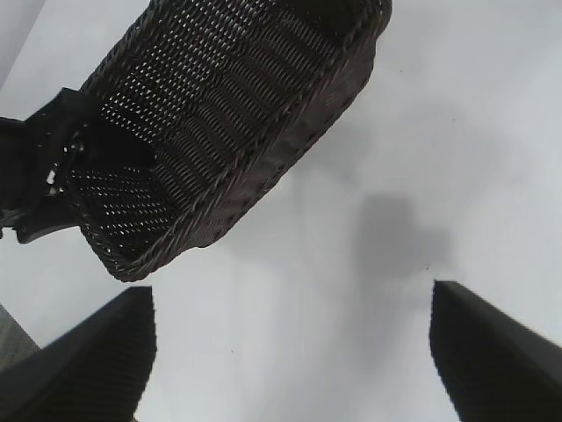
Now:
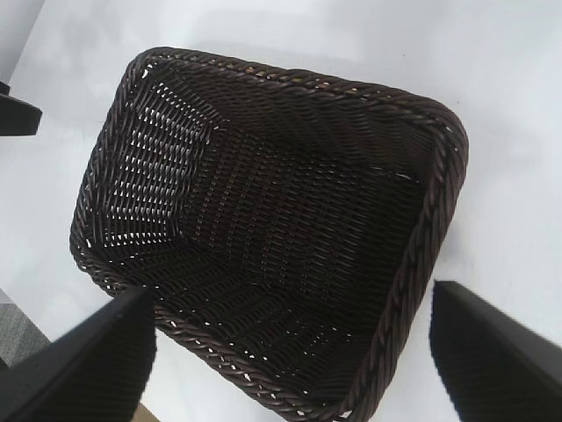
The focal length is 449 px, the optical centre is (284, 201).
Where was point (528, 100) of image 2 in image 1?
[520, 117]
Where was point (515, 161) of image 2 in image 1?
[506, 176]
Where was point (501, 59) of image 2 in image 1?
[496, 76]
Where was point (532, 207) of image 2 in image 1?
[522, 223]
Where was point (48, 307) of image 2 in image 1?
[33, 306]
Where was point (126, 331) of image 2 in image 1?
on the gripper
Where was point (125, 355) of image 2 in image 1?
on the gripper
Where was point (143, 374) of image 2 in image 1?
on the gripper
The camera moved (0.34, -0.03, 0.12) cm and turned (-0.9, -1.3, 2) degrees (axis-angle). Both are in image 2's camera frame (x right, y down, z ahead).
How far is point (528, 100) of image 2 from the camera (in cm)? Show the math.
Match in image 1: (520, 117)
Lens distortion: small
Corrected for the turn = (520, 117) rotated by (0.9, 1.3, -2) degrees = (531, 100)
Shift in x = 531 - 528 = 3 px, too small to triangulate
Estimated depth ≈ 31.9 cm
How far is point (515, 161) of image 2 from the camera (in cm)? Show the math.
Match in image 1: (506, 176)
Lens distortion: small
Corrected for the turn = (506, 176) rotated by (0.9, 1.3, -2) degrees = (518, 161)
Shift in x = 518 - 515 = 3 px, too small to triangulate
Estimated depth ≈ 31.2 cm
